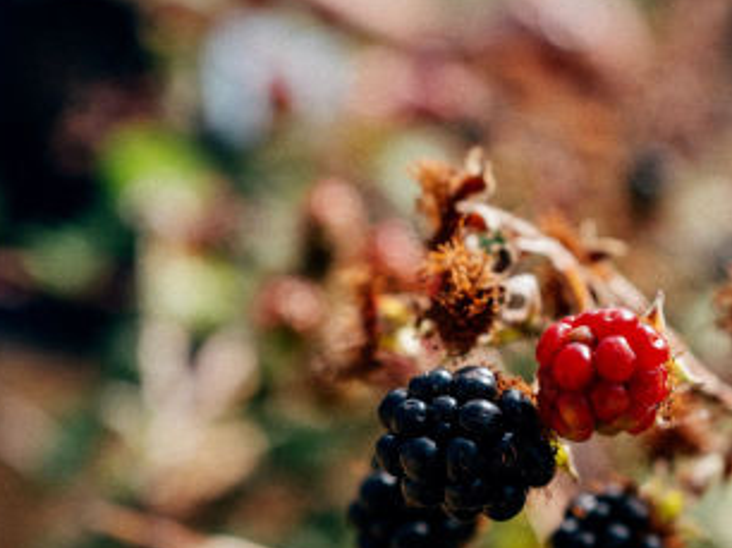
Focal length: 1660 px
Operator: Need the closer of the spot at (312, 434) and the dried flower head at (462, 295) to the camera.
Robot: dried flower head at (462, 295)
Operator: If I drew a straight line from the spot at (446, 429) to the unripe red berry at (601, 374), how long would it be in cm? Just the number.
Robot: 1.4
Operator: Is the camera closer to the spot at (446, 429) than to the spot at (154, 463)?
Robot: Yep.
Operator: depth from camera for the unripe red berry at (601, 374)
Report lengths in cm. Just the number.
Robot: 14.4
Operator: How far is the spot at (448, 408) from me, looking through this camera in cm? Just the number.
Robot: 14.6
